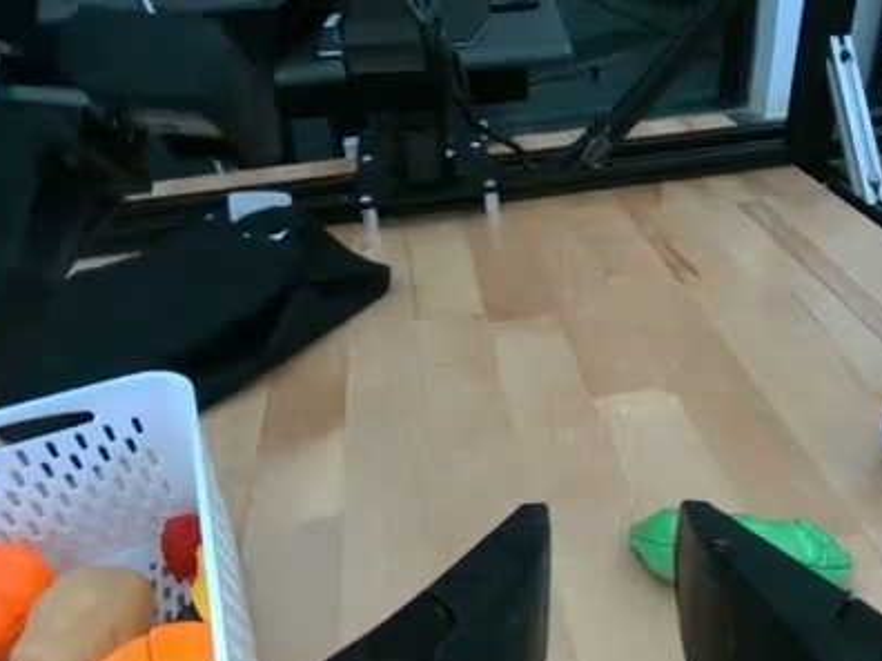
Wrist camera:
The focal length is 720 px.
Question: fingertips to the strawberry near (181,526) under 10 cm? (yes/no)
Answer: No.

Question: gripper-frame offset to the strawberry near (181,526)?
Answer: Left by 17.4 cm, down by 10.4 cm, forward by 18.6 cm.

